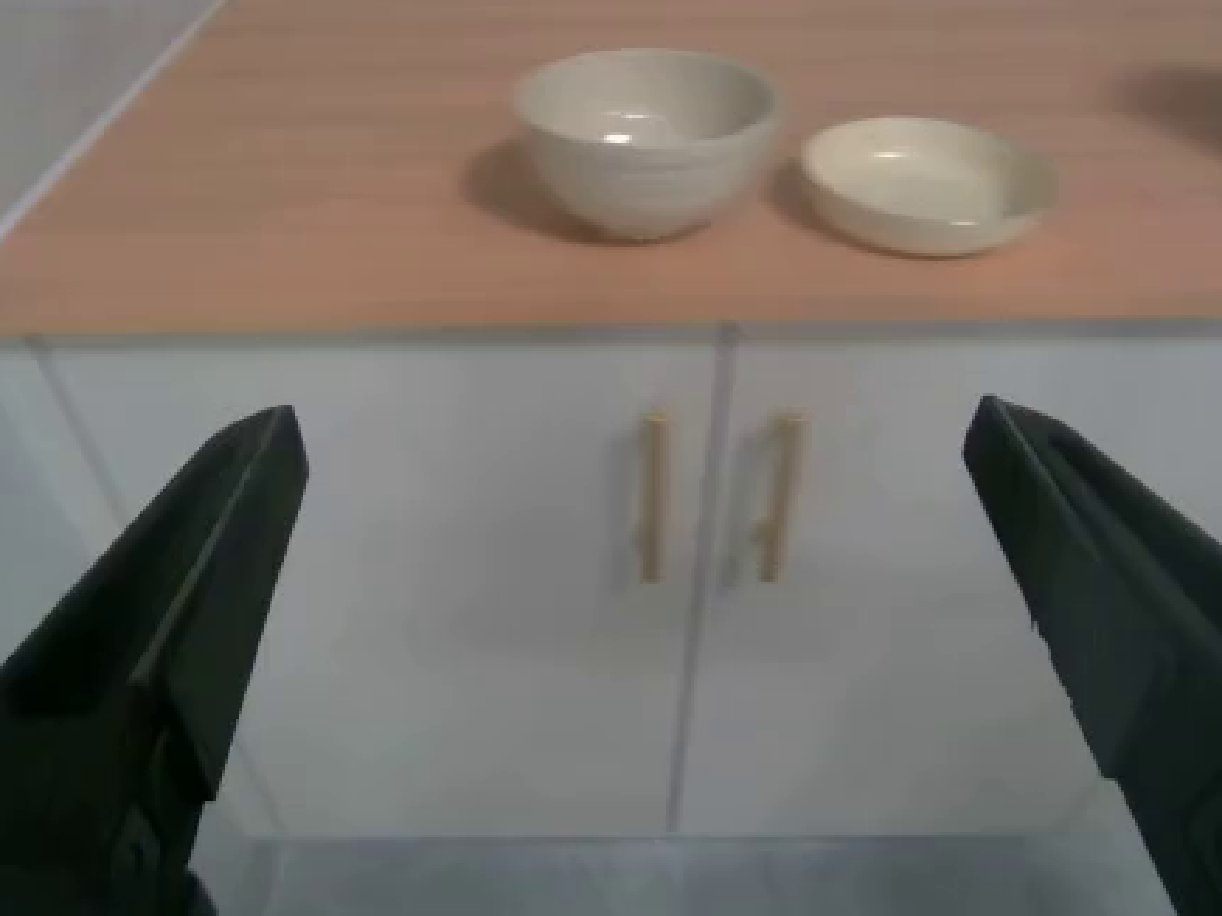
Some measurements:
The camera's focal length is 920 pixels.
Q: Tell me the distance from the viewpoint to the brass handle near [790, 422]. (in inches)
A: In camera coordinates, the brass handle near [790, 422] has a depth of 20.9 in.
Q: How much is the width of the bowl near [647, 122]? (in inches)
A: From the image, the width of the bowl near [647, 122] is estimated at 4.7 in.
